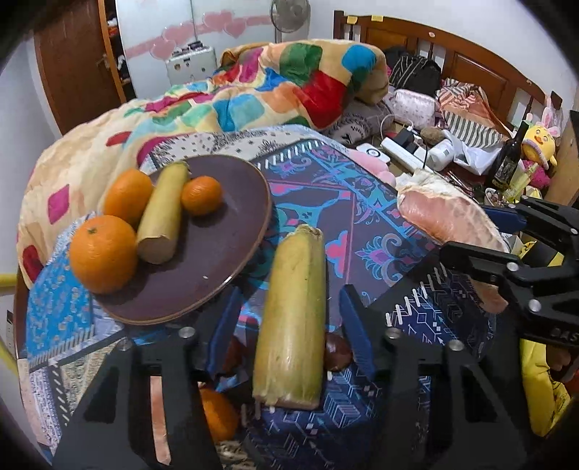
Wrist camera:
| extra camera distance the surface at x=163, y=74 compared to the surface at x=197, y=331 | 117.3 cm |
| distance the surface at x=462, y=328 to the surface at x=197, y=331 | 17.4 cm |
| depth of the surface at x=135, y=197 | 16.5 cm |
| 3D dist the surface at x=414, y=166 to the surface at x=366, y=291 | 49.1 cm |
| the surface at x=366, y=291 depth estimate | 14.7 cm |
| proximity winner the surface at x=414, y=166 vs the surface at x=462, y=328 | The surface at x=462, y=328 |
